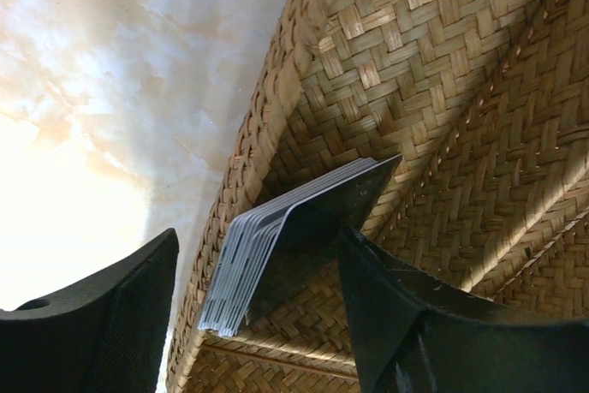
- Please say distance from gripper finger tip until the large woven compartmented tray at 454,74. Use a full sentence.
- The straight-line distance between the gripper tips and the large woven compartmented tray at 454,74 is 3.9 in.
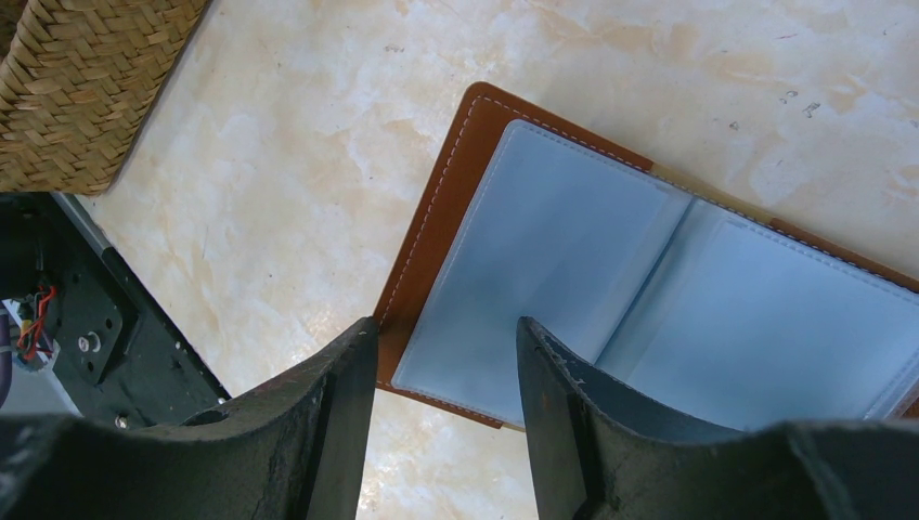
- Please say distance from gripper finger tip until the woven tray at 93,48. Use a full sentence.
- The straight-line distance between the gripper tips and the woven tray at 93,48 is 8.1 in.
